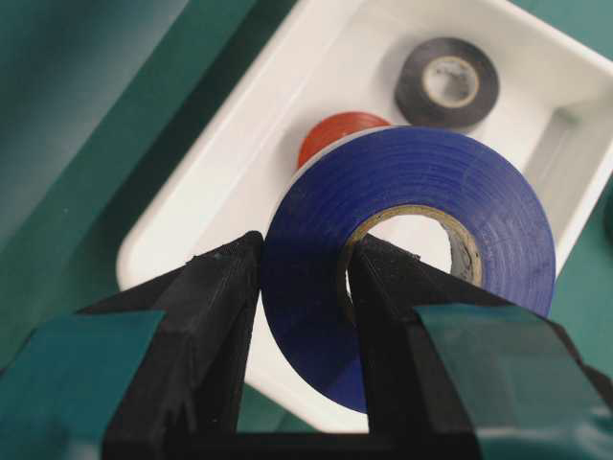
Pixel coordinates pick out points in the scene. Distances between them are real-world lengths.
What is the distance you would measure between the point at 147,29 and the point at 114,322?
0.374 meters

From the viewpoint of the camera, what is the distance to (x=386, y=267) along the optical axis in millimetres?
123

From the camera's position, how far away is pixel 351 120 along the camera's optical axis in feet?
1.303

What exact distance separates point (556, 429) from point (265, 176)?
34.7 cm

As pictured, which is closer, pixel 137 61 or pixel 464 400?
pixel 464 400

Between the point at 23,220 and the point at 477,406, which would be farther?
the point at 23,220

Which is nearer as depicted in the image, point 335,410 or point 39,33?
point 335,410

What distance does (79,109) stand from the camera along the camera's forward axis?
0.407 m

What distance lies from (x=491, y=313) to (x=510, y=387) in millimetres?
17

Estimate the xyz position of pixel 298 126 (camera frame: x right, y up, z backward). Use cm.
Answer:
(0.1, 6.8, -41.6)

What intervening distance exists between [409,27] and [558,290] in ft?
0.692

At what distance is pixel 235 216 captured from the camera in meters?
0.399

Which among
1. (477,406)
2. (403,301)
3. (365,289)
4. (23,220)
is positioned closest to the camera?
(477,406)

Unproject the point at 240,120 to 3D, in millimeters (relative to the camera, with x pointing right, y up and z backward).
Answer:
(-35, 66, -382)

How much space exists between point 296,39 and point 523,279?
0.289m

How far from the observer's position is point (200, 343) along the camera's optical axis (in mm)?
98

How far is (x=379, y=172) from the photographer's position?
14.2cm

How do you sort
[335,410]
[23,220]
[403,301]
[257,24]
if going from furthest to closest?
1. [257,24]
2. [23,220]
3. [335,410]
4. [403,301]

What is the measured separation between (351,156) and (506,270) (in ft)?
0.149

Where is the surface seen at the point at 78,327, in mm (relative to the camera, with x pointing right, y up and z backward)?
(-31, -15, -87)

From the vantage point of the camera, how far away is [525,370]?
0.076 m

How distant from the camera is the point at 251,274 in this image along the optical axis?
0.143 m

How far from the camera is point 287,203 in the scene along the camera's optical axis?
0.144m
